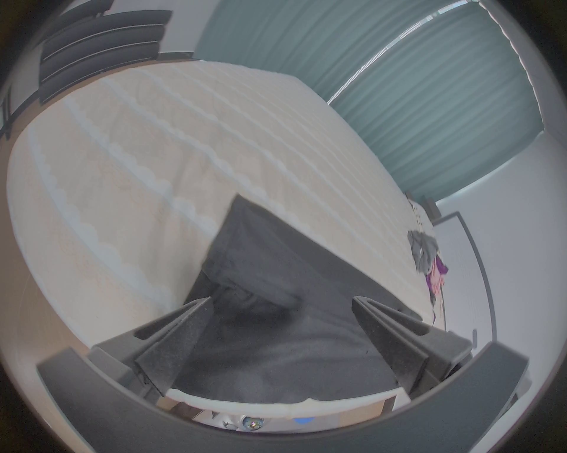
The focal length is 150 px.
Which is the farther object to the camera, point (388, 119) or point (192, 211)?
point (388, 119)

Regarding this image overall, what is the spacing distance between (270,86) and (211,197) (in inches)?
21.74

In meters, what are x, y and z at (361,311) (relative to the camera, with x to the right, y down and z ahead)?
(0.046, 0.050, 0.077)

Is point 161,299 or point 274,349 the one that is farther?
point 274,349

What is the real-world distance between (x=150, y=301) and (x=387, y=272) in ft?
1.45

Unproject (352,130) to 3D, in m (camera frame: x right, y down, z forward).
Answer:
(0.485, -0.676, 0.921)

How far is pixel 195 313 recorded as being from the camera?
7.0cm

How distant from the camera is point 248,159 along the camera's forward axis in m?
0.21

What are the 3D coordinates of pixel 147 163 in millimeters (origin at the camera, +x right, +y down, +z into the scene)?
(-145, -67, 123)

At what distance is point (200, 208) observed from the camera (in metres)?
0.14

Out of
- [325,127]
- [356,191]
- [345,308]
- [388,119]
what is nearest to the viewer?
[345,308]

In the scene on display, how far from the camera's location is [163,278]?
4.01 inches

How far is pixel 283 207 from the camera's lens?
213 millimetres

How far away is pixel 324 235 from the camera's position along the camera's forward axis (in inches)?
9.52

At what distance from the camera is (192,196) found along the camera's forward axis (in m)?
0.14

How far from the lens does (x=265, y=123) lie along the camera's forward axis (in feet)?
0.94

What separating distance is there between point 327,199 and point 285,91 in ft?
1.76

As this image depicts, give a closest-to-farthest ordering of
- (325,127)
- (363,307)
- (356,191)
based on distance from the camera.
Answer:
(363,307), (356,191), (325,127)

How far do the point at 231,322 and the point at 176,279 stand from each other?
60mm

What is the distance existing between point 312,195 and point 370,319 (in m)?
0.23

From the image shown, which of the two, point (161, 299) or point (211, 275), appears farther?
point (211, 275)

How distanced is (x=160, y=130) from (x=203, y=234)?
15.7cm

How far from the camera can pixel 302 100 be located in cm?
55.5
